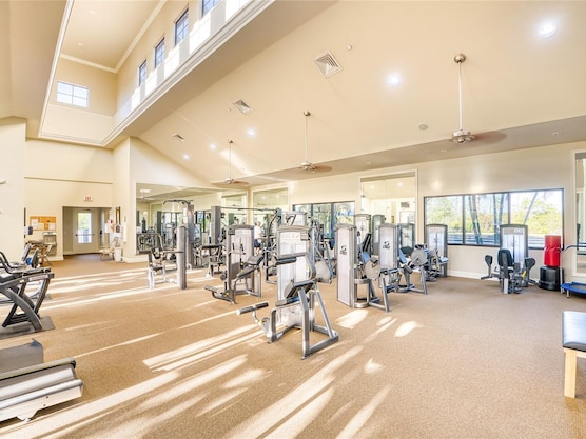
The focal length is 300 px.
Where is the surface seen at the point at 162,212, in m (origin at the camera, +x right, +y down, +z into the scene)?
(-6.17, -0.35, 14.09)

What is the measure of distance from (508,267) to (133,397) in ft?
22.6

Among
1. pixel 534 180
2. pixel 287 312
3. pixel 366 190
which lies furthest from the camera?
pixel 366 190

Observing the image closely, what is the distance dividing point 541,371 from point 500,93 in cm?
433

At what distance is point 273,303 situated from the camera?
5316 mm

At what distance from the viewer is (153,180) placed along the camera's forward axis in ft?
37.3

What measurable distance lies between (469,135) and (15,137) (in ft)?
34.6

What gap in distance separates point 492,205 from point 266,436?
25.8 feet

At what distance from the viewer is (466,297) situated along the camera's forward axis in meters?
5.67

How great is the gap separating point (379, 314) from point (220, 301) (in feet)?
9.26

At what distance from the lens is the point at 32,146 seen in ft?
34.6

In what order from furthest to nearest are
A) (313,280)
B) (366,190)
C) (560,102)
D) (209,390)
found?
(366,190) > (560,102) > (313,280) > (209,390)

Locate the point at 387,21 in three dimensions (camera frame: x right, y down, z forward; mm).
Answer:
(1451, -3040, 4523)

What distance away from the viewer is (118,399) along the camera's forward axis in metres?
2.45

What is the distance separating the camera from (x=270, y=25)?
498cm

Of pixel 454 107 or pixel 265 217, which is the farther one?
pixel 265 217

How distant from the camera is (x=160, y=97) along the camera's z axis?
7825mm

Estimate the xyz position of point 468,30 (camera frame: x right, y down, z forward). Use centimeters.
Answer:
(253, -273, 424)

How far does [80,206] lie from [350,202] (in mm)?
10516

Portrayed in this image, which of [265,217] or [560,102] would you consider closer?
[560,102]

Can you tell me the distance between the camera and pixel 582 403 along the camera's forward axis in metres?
2.33

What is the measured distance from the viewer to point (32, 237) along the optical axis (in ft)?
36.1

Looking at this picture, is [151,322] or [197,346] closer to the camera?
[197,346]
